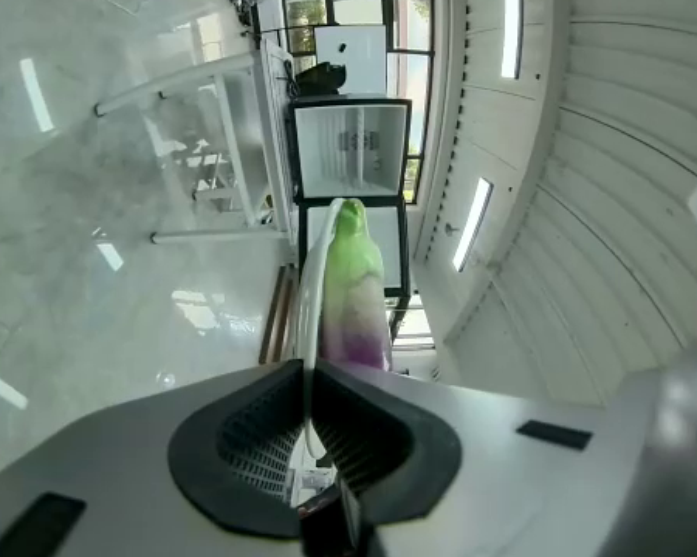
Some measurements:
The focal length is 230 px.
Quick one: depth of the spot at pixel (268, 356)? Its depth is about 2.23 metres.
In this image, which is closer: the spot at pixel (451, 192) or the spot at pixel (491, 280)? That would be the spot at pixel (491, 280).
camera to the spot at pixel (279, 92) distance pls Roughly 0.53 metres.
Which is at less depth: the spot at pixel (449, 338) or the spot at pixel (126, 259)? The spot at pixel (126, 259) is the nearer one.
Could you work out the distance between the spot at pixel (449, 338) and the spot at pixel (497, 381)? ~0.93 metres
